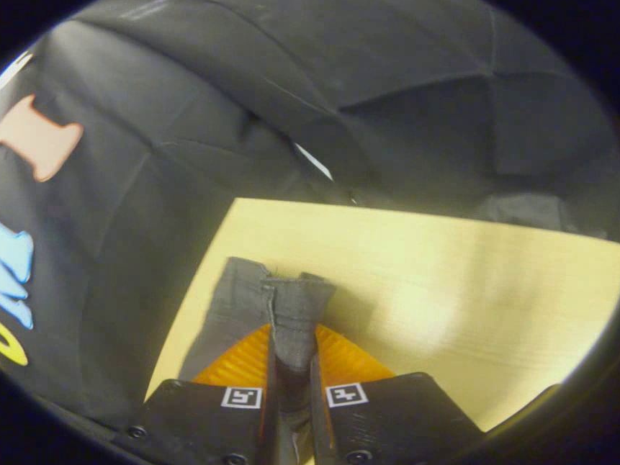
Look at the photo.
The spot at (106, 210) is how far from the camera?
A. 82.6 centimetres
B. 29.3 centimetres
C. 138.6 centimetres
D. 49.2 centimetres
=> B.
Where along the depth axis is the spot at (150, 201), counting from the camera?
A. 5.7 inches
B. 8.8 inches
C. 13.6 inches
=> C.
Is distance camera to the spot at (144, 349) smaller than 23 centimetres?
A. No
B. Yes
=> A.
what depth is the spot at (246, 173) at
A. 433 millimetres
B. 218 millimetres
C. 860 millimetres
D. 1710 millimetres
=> A.
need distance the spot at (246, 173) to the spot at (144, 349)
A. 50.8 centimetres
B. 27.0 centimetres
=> A.
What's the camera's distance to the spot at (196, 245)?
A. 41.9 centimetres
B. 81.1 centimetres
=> A.
